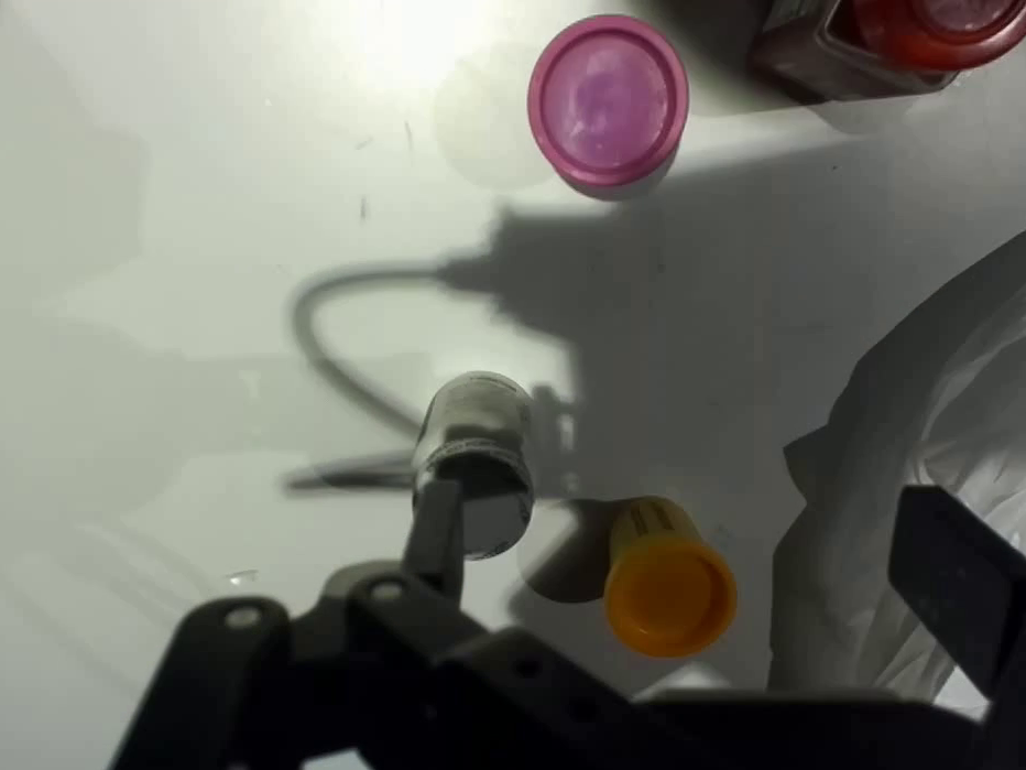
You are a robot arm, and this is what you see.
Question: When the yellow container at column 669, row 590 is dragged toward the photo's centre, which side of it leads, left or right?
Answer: left

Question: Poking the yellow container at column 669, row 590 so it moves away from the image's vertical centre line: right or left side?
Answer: left

